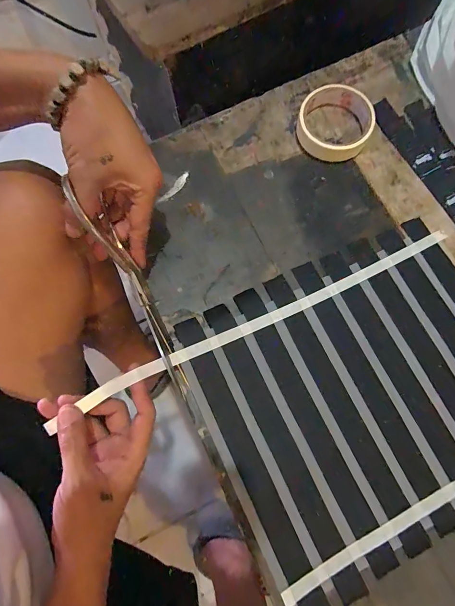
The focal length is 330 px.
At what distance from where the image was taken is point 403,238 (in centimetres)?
39.0

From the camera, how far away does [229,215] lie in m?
0.400

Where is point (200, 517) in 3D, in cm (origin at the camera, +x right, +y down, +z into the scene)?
(-5.3, 42.0, 65.2)

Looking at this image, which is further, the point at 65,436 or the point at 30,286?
the point at 30,286

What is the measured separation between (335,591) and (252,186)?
42.1 centimetres

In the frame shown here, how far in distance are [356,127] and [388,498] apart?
1.393ft

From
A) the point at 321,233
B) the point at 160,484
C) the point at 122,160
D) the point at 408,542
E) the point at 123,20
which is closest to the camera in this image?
the point at 122,160

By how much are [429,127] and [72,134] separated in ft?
1.373

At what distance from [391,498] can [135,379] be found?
27.1 cm

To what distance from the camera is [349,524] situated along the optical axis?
31.5 cm

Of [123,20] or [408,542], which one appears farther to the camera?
[123,20]

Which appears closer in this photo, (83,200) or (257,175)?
(83,200)

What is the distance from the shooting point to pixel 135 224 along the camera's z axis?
0.305 m

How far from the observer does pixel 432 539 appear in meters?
0.310

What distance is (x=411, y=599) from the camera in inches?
11.76

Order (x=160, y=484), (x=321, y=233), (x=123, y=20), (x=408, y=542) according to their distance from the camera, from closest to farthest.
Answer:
(x=408, y=542)
(x=321, y=233)
(x=123, y=20)
(x=160, y=484)

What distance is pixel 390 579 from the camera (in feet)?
0.991

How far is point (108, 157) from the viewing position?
26.2 cm

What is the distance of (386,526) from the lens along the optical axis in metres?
0.308

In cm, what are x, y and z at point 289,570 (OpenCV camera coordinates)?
(5.6, 24.3, 30.1)

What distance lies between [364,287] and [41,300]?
0.363m

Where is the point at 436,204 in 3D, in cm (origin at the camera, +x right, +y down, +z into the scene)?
(25.0, -11.8, 39.9)

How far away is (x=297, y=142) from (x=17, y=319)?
0.390 m
